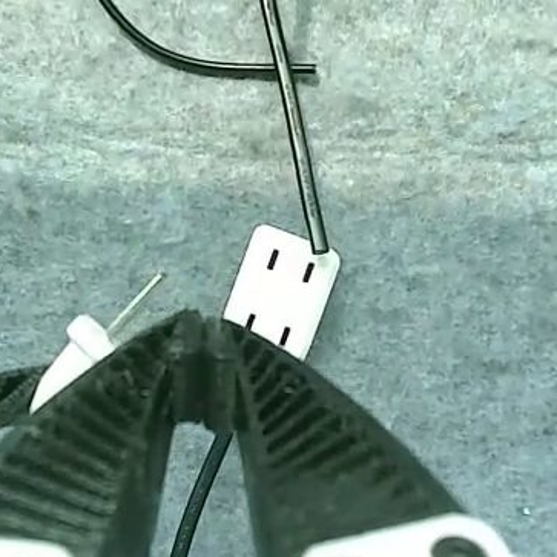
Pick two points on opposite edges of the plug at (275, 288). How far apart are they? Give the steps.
Physical span ≈ 2.9 cm
Opposite edges: (238, 273), (325, 308)
Span in the image = √((325 − 238)² + (308 − 273)²) = 94 px
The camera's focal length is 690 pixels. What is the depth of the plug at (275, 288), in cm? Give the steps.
Distance from the camera = focal length × physical span ÷ span in the image = 690 × 2.9 ÷ 94 = 21.3 cm
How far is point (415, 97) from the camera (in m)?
0.225
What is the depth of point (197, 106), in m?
0.227
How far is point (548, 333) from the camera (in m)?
0.229
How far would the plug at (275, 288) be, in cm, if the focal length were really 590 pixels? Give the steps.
Distance from the camera = focal length × physical span ÷ span in the image = 590 × 2.9 ÷ 94 = 18.2 cm
